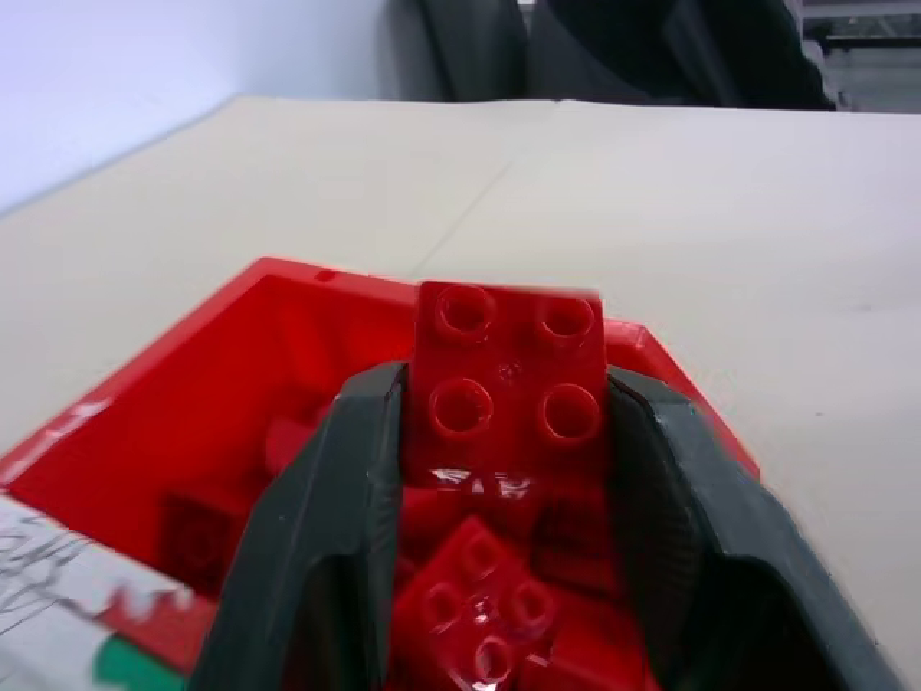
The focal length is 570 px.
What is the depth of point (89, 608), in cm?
11.4
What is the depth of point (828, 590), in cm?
6.0
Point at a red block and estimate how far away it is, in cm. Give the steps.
Position in the image: (471, 615)
Opposite edges: (418, 575), (517, 665)
Span in the image = √((517 - 418)² + (665 - 575)²) = 134 px
True span ≈ 3.2 cm
Distance = focal length · true span / span in the image = 570 · 3.2 / 134 = 13.6 cm
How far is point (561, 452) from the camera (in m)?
0.085
